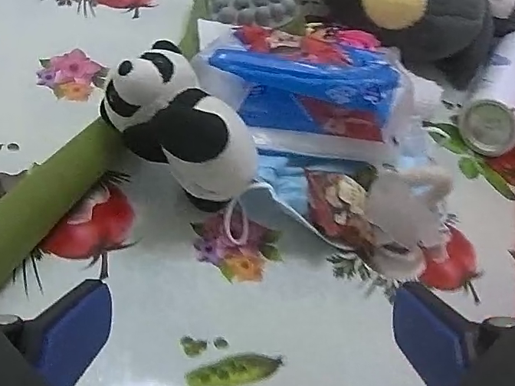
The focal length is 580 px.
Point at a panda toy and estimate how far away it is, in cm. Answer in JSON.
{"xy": [168, 121], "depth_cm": 31.6}
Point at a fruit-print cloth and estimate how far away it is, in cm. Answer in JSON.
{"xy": [265, 341], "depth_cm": 32.3}
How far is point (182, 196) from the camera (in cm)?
38.2
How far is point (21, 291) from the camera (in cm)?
29.7
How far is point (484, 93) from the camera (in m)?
0.492
